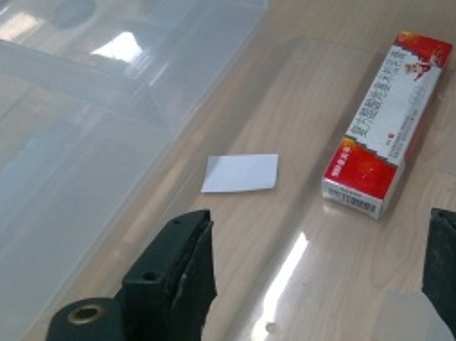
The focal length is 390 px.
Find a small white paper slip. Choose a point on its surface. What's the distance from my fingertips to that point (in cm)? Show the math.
Where the fingertips would meet: at (313, 237), depth ~ 11.2 cm
Small white paper slip: at (239, 173), depth ~ 27.5 cm
Forward = object depth - fingertip depth = 27.5 - 11.2 = 16.3 cm
Right of the fingertips ~ -3.7 cm
Down from the fingertips ~ -3.6 cm
Total distance = sqrt(forward**2 + right**2 + down**2) = sqrt(16.3**2 + (-3.7)**2 + (-3.6)**2) = 17.1 cm
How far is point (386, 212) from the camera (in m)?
0.249
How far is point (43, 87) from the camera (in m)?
0.348
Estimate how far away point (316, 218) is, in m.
0.253
